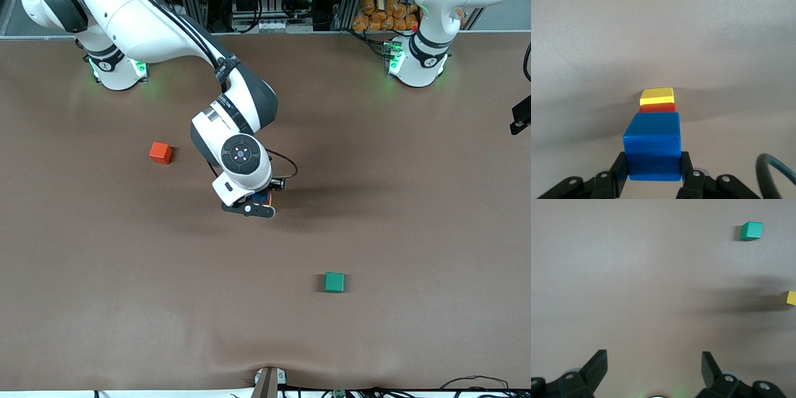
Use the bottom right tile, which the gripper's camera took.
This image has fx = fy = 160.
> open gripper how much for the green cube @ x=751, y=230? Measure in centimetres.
Around 6.8 cm, I'd say.
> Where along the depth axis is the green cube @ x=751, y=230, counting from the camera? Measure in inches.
That's 21.0 in.
